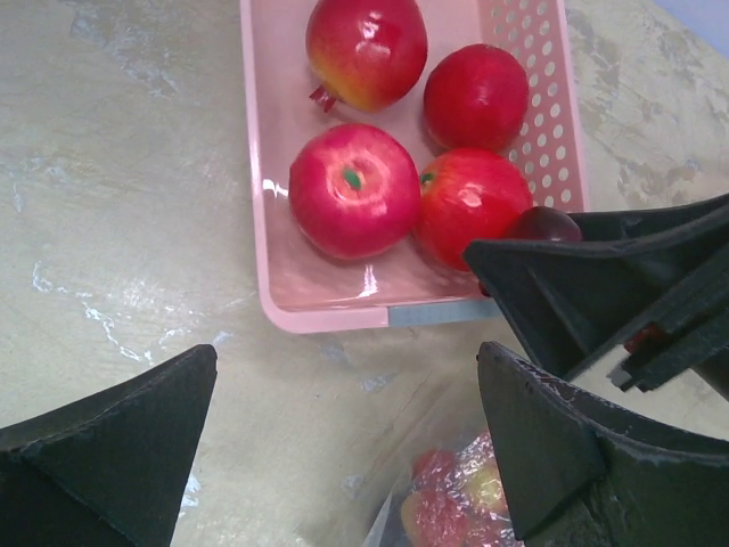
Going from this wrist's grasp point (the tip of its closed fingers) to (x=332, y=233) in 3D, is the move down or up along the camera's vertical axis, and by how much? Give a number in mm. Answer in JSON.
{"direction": "up", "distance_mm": 49}

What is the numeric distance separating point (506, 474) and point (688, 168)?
1.471 ft

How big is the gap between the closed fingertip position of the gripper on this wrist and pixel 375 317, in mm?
83

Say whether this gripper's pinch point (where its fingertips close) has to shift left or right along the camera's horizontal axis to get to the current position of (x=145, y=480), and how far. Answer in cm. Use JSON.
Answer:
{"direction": "left", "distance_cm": 4.3}

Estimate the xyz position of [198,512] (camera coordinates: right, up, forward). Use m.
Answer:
(-0.106, -0.145, 0.271)

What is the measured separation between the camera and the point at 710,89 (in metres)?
0.45

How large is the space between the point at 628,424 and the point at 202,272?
0.26 metres

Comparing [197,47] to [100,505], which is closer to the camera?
[100,505]

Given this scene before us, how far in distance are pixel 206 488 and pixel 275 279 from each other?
0.451 feet

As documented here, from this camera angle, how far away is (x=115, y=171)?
0.28 meters

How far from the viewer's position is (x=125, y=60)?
0.930 ft

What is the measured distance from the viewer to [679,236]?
0.15 meters

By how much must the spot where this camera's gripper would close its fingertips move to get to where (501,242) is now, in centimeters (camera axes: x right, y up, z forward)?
(6.9, 4.1, 5.8)

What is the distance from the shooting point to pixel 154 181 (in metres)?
0.28

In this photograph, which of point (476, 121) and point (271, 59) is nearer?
point (476, 121)

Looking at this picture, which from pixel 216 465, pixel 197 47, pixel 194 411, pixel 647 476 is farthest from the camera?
pixel 197 47

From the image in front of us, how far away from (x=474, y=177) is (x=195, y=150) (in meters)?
0.18

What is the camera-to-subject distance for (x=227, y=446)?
0.28m

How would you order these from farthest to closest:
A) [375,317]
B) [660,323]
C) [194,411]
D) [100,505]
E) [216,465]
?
[216,465] > [375,317] > [660,323] > [194,411] > [100,505]

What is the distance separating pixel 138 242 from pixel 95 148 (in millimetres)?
64

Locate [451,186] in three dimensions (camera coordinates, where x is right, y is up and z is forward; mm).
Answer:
(49, 55, 267)

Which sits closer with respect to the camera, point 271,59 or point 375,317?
point 375,317

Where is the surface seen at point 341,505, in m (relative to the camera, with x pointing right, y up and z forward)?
(-0.020, -0.154, 0.298)

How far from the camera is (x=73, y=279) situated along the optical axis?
0.26m

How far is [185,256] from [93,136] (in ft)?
0.30

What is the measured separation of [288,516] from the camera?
287 mm

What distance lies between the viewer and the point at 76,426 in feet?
0.26
